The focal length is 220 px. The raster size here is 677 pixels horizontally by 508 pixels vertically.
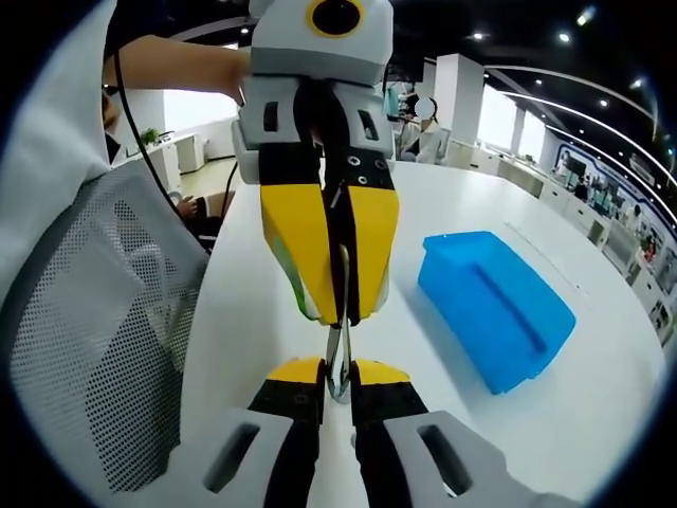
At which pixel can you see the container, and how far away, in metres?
[497, 307], 0.207 metres

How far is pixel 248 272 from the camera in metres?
0.234

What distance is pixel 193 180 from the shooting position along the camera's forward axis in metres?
2.799

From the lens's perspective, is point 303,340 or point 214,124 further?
point 214,124

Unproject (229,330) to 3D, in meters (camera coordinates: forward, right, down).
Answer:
(0.173, -0.098, 0.064)

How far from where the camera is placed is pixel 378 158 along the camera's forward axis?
0.090m

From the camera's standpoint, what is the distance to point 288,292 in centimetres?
21.6

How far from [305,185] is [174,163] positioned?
3.693 metres

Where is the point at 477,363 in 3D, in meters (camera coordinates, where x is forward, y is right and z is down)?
(0.152, 0.120, 0.092)

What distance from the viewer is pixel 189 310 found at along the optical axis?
0.676ft

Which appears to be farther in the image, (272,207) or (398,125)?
(398,125)

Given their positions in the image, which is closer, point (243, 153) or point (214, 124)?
point (243, 153)

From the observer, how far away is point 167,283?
7.55 inches

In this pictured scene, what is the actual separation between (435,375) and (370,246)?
140 millimetres

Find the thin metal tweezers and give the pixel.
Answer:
(339,344)

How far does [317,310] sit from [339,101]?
0.341ft

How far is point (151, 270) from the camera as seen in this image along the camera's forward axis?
173 millimetres

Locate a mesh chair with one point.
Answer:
[95, 318]

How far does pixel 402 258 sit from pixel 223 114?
4686 millimetres

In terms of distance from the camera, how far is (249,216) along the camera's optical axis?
0.338 m
